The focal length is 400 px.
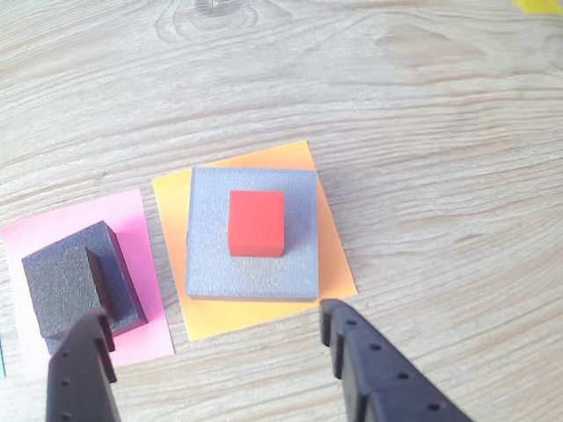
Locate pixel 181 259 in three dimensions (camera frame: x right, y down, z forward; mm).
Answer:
(-66, 43, 282)

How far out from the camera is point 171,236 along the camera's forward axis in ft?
0.950

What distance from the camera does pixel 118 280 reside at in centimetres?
25.2

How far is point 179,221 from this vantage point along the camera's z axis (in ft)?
0.966

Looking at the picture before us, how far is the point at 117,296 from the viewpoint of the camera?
0.248m

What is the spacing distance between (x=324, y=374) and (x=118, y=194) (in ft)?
0.674

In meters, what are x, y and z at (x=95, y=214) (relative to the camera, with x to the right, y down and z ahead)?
(-0.140, 0.012, 0.293)

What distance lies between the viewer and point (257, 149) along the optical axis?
1.039 ft

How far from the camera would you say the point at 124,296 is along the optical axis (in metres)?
0.248

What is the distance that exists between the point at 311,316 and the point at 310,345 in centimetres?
2.1

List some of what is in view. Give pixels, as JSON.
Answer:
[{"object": "grey block", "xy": [253, 265]}, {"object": "red cube", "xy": [256, 222]}]

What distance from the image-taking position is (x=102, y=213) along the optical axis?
29.3cm

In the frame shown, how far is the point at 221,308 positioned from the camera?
10.69 inches
